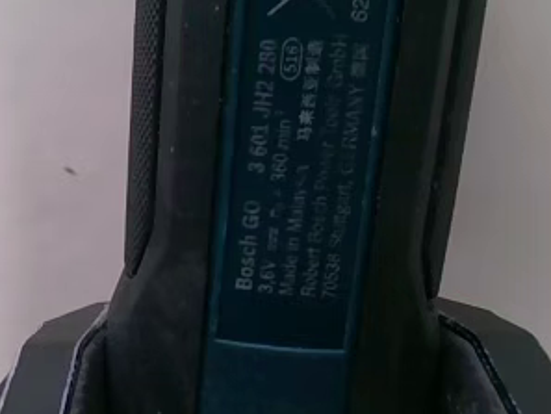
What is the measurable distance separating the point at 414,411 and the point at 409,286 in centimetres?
1.5

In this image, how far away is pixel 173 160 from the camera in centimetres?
6.7

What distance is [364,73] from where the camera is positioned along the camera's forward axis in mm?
66

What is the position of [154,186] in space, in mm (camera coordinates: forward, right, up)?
(70, -12, 2)

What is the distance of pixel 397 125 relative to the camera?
2.66 inches

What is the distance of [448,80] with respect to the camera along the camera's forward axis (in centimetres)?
7.0

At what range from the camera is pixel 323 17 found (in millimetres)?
65

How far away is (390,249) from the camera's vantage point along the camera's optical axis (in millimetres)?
69

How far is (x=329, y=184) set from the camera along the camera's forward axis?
67 mm

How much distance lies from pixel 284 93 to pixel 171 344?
0.03 metres

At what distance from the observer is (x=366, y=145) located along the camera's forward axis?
67 millimetres

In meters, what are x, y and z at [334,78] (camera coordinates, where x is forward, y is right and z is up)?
(0.066, 0.005, 0.011)

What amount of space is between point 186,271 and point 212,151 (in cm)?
1.2

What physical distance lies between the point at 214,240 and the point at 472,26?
3.1 centimetres

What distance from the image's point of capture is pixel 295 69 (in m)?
0.07

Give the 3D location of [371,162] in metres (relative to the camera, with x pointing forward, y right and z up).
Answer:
(0.067, 0.009, 0.004)

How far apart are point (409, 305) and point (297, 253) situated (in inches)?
0.51
